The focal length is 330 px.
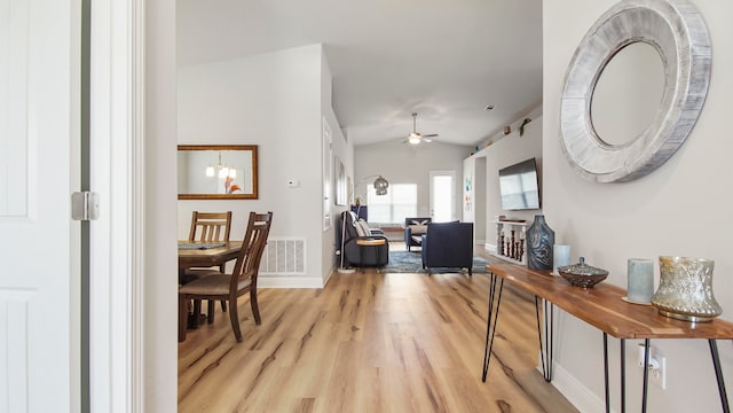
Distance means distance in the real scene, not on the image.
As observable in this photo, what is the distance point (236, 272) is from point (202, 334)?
0.65 metres

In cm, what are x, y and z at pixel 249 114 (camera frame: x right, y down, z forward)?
(-149, -117, 416)

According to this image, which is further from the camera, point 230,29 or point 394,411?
point 230,29

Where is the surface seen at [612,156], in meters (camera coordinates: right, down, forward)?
(1.02, -0.21, 1.36)

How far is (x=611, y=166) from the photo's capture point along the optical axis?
1.35 meters

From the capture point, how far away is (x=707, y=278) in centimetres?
94

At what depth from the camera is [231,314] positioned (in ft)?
7.72

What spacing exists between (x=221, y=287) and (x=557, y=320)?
7.22 feet

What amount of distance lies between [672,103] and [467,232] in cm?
389

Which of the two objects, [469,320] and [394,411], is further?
[469,320]

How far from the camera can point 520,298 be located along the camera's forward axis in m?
3.57

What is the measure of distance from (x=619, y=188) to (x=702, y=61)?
516mm

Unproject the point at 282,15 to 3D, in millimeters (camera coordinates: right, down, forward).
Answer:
(-886, -2006, 3459)

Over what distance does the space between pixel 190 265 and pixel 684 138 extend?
8.56ft

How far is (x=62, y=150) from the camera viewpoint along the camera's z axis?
93cm

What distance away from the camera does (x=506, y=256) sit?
646 cm

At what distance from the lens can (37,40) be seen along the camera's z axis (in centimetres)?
94

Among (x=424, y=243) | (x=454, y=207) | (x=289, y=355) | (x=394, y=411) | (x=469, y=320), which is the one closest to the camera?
(x=394, y=411)

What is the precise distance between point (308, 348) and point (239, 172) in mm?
2631

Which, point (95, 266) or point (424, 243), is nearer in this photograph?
point (95, 266)

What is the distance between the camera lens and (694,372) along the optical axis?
1069 mm

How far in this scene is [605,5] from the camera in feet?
4.82

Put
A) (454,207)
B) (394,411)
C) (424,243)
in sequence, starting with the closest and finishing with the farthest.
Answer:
(394,411) → (424,243) → (454,207)
